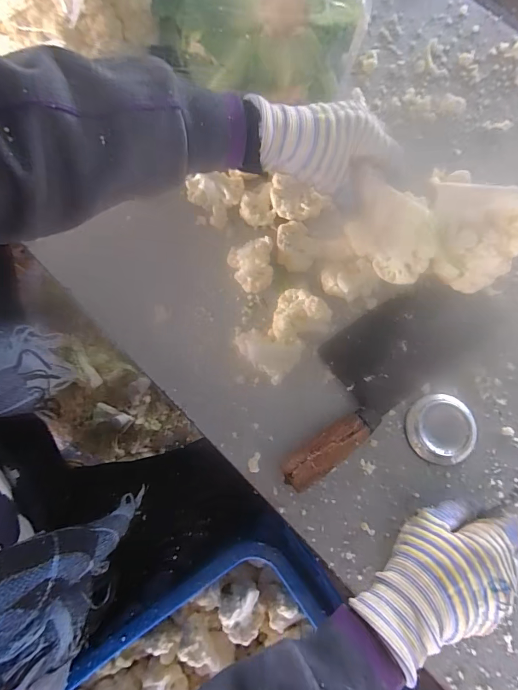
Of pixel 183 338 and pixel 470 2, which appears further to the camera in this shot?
pixel 470 2

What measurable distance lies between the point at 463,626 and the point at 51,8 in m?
0.562

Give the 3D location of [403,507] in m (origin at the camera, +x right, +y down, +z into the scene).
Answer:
(0.129, 0.146, 0.331)

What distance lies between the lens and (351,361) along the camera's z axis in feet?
1.159

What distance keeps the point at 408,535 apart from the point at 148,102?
361 mm

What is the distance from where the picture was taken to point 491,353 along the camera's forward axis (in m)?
0.357

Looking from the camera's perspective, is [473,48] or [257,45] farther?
[473,48]

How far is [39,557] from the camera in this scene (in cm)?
19.4

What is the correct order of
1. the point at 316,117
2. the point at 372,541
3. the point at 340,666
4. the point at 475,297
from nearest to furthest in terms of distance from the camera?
the point at 340,666 → the point at 316,117 → the point at 372,541 → the point at 475,297

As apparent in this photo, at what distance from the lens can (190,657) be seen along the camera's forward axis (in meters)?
0.381

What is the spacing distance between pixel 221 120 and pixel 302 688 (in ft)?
1.257

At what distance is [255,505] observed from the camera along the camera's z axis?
42.5 centimetres

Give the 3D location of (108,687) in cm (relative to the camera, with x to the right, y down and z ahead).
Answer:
(-17.1, 38.9, 41.9)

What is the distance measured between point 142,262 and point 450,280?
1.002 feet

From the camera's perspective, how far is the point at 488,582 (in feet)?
0.832

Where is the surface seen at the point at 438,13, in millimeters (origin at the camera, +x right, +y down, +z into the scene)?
(215, -399, 444)

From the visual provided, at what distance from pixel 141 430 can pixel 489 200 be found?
56.2 centimetres

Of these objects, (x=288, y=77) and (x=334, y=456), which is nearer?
(x=334, y=456)

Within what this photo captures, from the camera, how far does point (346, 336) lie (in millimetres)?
361

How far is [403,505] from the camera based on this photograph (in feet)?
1.087

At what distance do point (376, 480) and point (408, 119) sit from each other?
0.390 metres

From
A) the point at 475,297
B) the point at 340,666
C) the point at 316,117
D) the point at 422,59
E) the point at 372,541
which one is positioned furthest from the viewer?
the point at 422,59

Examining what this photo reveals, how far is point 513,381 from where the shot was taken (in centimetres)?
35.2
